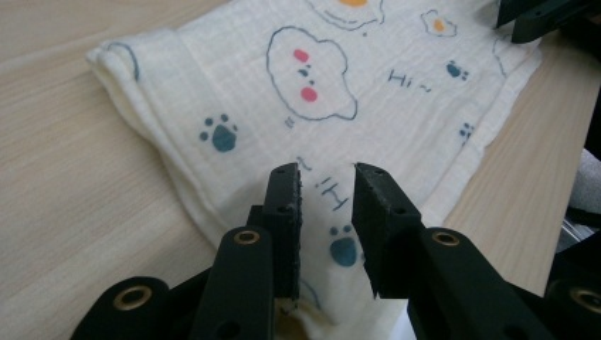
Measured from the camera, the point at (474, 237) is 14.8 cm away.
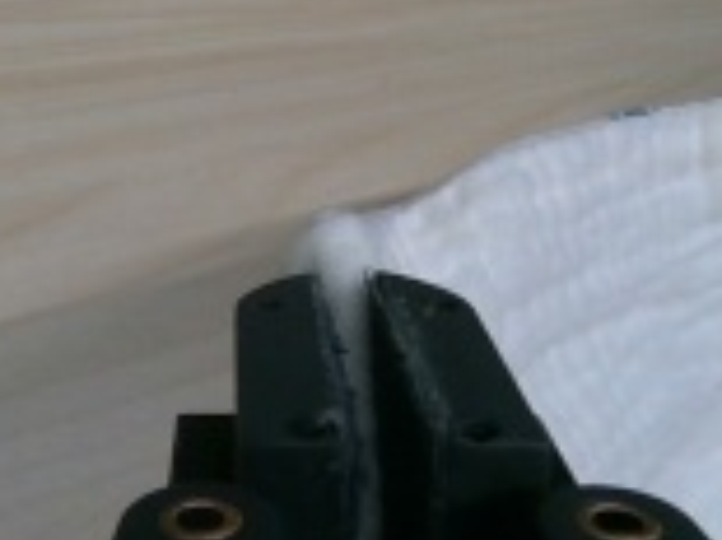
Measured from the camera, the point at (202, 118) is 22.0 cm away.
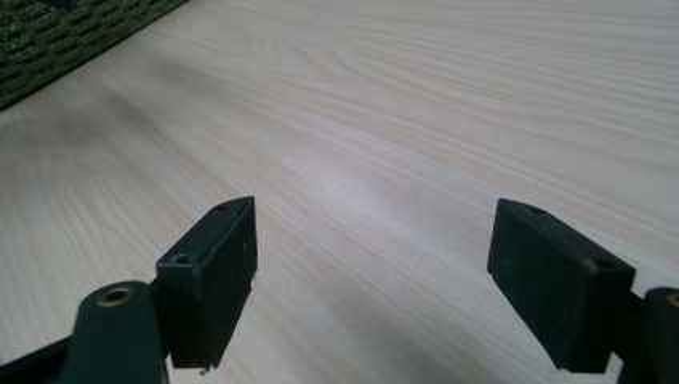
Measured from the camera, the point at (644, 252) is 13.2 cm away.
